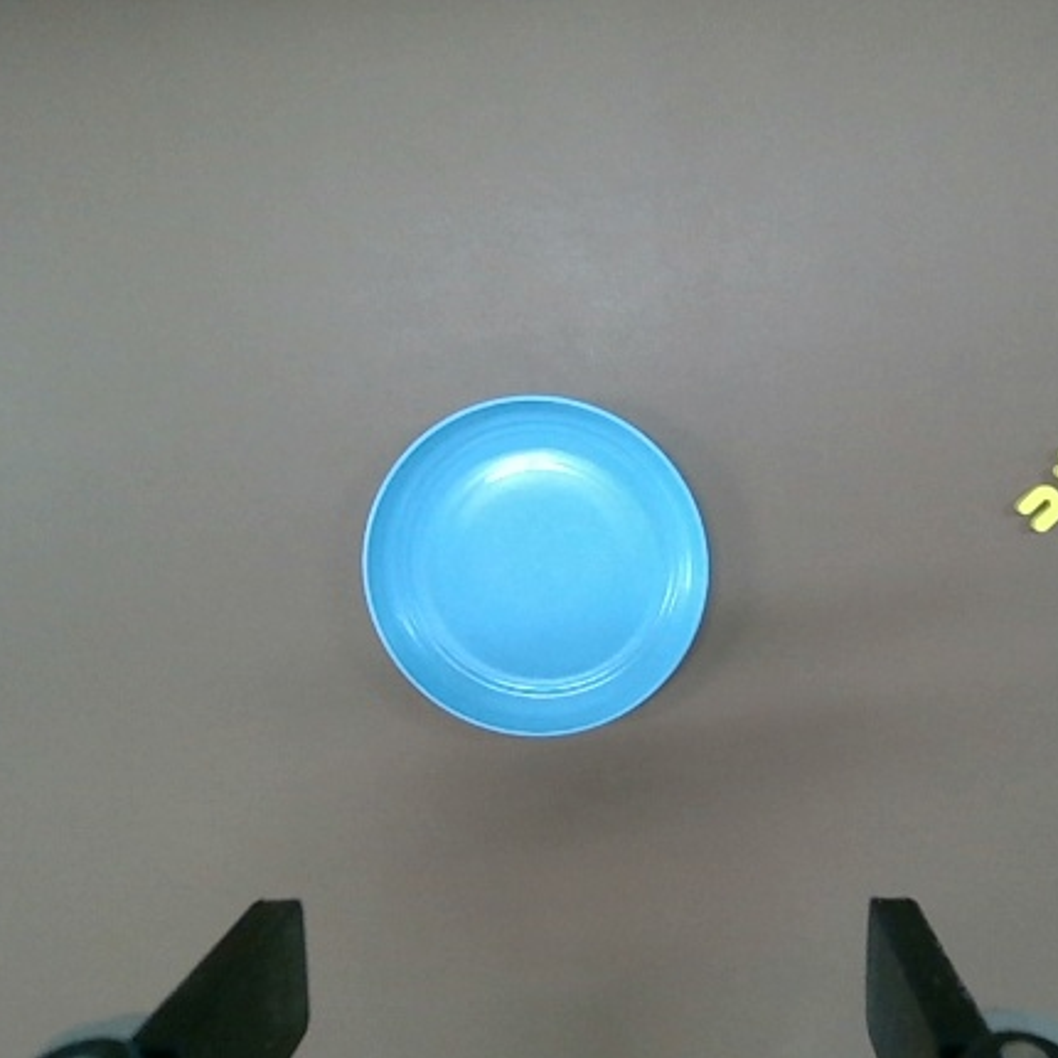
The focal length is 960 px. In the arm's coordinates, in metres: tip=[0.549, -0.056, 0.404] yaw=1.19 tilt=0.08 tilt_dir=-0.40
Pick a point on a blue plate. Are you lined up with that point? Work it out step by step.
Blue plate: at (535, 547)
Spot straight below the gripper: (633, 551)
Error right in the image ≈ -0.058 m
Error up in the image ≈ 0.004 m
Image right, in the arm's axes = (cos(yaw), sin(yaw)) = (cos(1.19), sin(1.19)) = (0.372, 0.928)
Image up, in the arm's axes = (-sin(yaw), cos(yaw)) = (-0.928, 0.372)
Move = error right * image right + error up * image up = -0.058 * (0.372, 0.928) + 0.004 * (-0.928, 0.372) = (-0.025, -0.052) m
Target = tip + move = (0.549, -0.056) + (-0.025, -0.052) = (0.524, -0.108) m
Distance to move = sqrt((-0.025)^2 + (-0.052)^2) = 0.058 m
Lined up (within 0.02 m)? 0.058 >= 0.02, so no
